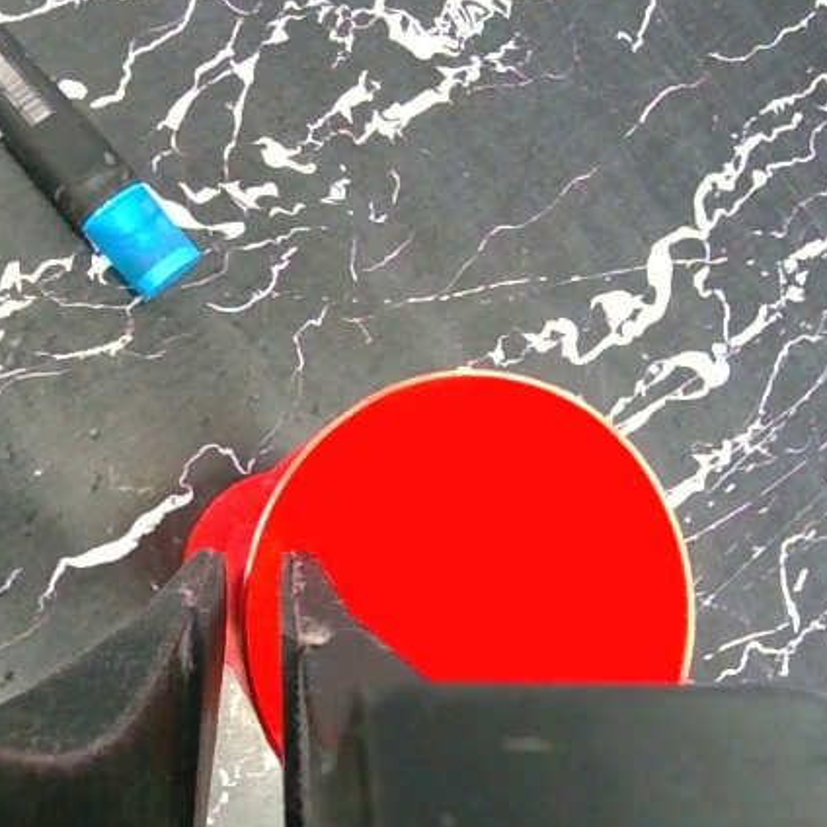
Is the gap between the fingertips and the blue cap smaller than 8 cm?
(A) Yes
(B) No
(B) No
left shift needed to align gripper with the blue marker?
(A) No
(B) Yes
(B) Yes
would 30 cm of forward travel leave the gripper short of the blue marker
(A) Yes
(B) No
(B) No
